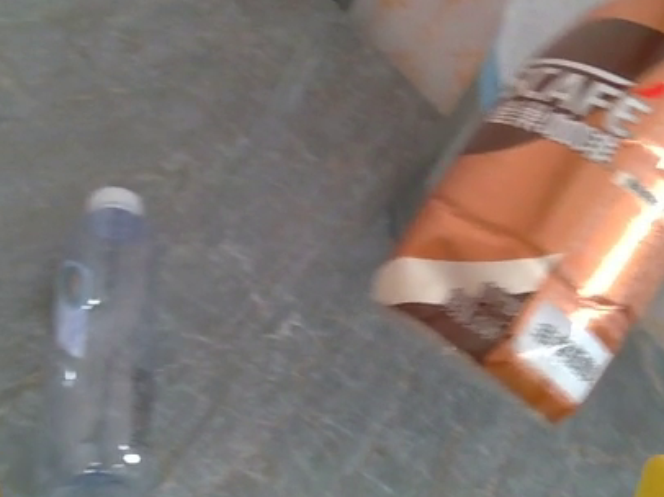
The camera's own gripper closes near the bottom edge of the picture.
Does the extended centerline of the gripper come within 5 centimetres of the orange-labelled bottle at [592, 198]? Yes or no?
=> no
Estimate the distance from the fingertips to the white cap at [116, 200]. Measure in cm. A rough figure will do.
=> ~32 centimetres
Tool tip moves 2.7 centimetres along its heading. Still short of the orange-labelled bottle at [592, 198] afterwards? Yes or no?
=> yes
